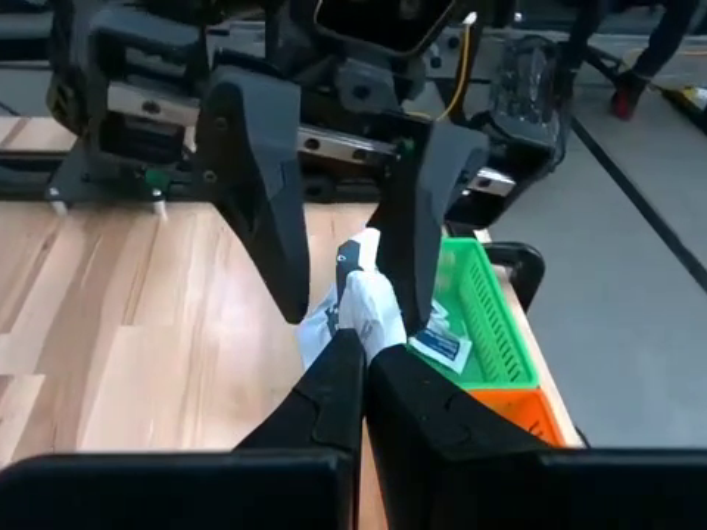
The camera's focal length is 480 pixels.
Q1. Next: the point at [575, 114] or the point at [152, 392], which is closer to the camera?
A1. the point at [152, 392]

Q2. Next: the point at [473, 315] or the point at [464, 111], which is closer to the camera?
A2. the point at [473, 315]

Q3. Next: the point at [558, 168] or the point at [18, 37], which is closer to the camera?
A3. the point at [18, 37]

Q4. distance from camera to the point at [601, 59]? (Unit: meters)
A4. 2.97 meters

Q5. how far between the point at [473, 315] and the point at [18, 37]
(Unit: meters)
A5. 0.76 meters

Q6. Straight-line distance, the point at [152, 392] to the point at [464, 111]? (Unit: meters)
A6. 2.33 meters

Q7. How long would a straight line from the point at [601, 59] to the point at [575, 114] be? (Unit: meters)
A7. 0.56 meters

